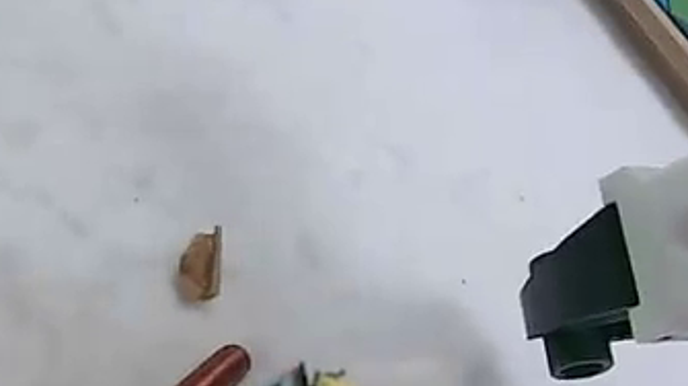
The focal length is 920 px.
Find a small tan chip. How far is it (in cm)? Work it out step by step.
Pixel: (202, 263)
Endpoints: (199, 233), (199, 302)
Size in pixels = 302 - 233 = 69 px
Physical size: about 2.0 cm
Distance from the camera = focal length * physical size / size in pixels = 920 * 2.0 / 69 = 26.7 cm
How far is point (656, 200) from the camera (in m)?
0.222
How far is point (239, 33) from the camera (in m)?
0.338
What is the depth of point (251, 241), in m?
0.285
